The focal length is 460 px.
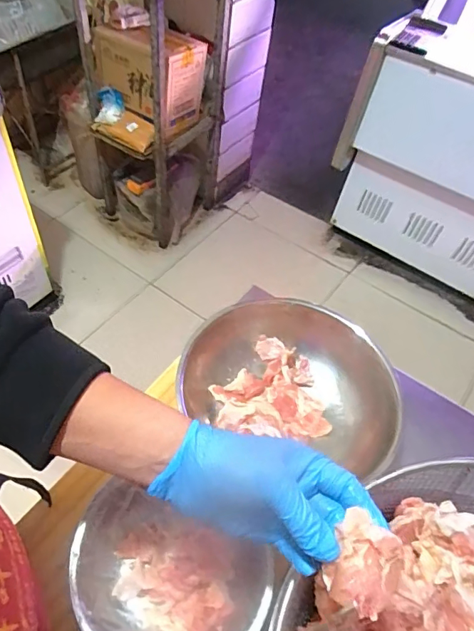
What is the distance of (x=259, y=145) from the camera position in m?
2.424

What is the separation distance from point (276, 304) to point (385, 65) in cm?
119.5

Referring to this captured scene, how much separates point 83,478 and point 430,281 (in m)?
1.667

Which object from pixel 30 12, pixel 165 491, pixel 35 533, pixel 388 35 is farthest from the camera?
pixel 30 12

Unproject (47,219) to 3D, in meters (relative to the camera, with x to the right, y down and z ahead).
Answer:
(-0.869, -0.431, 1.973)

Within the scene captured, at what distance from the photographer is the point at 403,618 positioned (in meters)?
0.475

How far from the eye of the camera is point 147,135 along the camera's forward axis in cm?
153.8

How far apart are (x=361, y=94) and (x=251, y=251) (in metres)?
0.728

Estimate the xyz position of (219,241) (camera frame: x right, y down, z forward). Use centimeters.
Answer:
(-9.9, -32.8, 204.0)

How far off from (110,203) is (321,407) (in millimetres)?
1630

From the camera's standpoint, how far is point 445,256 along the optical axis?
1.838m

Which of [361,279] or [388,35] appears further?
[361,279]

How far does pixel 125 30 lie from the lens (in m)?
1.476

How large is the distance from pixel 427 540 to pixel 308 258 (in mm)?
1607

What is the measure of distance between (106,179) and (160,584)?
5.674 feet

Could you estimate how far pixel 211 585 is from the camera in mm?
498

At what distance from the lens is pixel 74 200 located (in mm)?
2003

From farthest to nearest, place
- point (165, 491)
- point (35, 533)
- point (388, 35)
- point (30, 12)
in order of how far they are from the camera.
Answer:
point (30, 12)
point (388, 35)
point (35, 533)
point (165, 491)

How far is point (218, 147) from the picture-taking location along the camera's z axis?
6.426 ft

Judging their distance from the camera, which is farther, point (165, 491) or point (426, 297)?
point (426, 297)

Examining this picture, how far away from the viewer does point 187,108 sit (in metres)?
1.586

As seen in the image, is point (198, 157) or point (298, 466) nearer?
point (298, 466)

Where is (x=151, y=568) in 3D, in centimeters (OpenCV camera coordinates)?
(-10.3, 28.9, 51.7)
